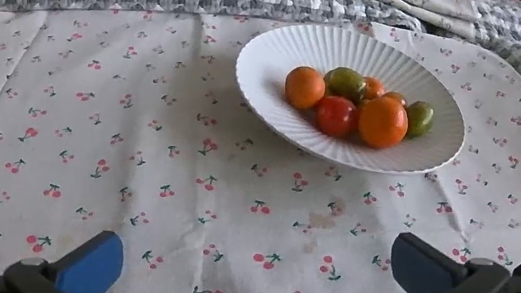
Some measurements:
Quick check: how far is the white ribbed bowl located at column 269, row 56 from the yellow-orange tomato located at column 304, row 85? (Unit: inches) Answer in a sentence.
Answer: The distance separating the white ribbed bowl located at column 269, row 56 and the yellow-orange tomato located at column 304, row 85 is roughly 2.4 in.
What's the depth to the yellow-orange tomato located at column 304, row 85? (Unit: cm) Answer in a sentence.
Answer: The yellow-orange tomato located at column 304, row 85 appears at a camera distance of 35.0 cm.
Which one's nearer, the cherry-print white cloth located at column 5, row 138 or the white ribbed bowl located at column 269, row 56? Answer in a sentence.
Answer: Looking at the cherry-print white cloth located at column 5, row 138 and the white ribbed bowl located at column 269, row 56, the camera sits closer to the cherry-print white cloth.
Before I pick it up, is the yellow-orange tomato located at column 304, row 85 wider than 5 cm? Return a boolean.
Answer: False
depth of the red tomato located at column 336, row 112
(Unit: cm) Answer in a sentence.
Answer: Relative to the camera, the red tomato located at column 336, row 112 sits at a depth of 34.6 cm.
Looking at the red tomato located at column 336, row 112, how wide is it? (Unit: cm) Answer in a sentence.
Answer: To fit around the red tomato located at column 336, row 112, the fingers should spread 3.4 cm.
